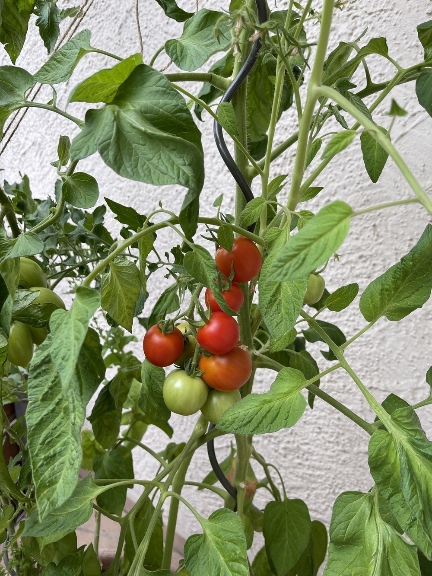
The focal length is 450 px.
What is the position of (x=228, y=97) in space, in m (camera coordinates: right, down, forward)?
(0.01, -0.12, 0.28)

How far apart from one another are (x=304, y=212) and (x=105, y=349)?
17.4 inches

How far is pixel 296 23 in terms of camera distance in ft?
1.19

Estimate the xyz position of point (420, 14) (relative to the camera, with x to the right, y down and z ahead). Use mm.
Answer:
(215, -289, 475)

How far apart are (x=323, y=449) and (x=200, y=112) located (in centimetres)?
53

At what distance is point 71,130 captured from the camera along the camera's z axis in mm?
821

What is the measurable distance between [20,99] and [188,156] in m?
0.16

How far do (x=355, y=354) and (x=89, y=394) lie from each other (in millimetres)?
481

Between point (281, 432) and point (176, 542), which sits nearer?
point (281, 432)

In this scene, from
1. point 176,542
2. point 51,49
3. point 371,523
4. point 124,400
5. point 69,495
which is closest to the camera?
point 69,495

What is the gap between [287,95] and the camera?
0.42 metres

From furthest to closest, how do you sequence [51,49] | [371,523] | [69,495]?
[51,49] > [371,523] > [69,495]

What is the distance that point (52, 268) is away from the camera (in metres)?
0.48

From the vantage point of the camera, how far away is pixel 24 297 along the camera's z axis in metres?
0.29

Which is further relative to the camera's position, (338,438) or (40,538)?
(338,438)

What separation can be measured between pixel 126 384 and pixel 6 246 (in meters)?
0.22

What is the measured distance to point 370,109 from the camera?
31 centimetres

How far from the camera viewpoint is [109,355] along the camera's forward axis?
578 millimetres

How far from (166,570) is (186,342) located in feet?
0.55

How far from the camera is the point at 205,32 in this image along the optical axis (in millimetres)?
285

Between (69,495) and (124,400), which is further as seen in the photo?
(124,400)

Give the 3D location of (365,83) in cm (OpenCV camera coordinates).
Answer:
(18, -24, 53)

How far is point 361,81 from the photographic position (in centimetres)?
53
